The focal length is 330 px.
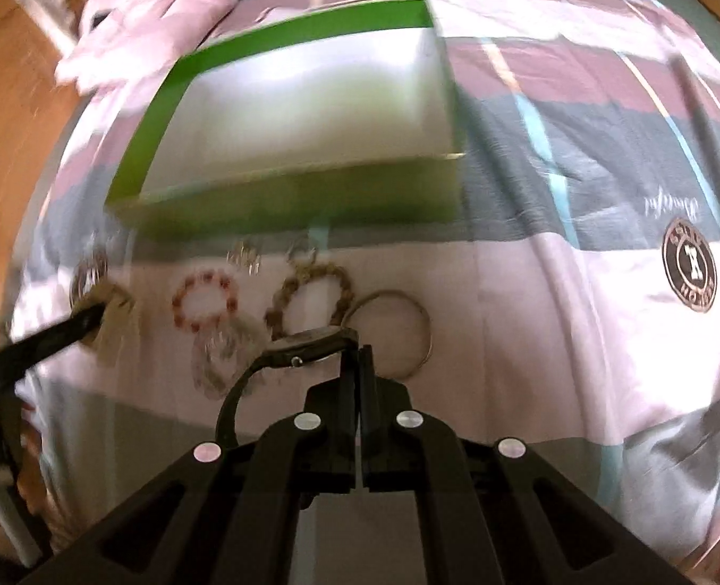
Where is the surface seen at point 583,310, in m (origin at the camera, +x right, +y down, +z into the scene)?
(0.140, 0.013, 0.171)

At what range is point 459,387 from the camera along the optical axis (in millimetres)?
185

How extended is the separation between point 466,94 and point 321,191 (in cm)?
17.4

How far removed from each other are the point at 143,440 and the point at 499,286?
303mm

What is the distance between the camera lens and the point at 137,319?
0.807 feet

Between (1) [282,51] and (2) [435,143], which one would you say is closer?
(2) [435,143]

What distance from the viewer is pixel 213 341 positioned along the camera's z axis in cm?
22.5

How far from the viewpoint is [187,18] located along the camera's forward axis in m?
0.34

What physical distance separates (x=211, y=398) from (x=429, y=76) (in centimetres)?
33.4

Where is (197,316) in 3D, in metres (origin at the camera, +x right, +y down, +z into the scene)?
(-0.127, 0.020, 0.234)

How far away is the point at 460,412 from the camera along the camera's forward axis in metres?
0.18

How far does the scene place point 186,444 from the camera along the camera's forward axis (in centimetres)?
20.6

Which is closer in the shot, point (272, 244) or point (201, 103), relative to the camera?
point (272, 244)

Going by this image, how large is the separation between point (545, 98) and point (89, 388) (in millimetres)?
530

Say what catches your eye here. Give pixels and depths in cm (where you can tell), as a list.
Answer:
- brown bead bracelet (310, 289)
- bangle (405, 337)
- clear bracelet (222, 358)
- black watch (304, 347): 11.0 cm
- red bead bracelet (206, 299)
- green box (304, 198): 19.4 cm

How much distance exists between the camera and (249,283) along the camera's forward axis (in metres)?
0.23

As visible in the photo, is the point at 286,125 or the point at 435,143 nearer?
the point at 435,143

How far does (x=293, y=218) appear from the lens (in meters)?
0.22
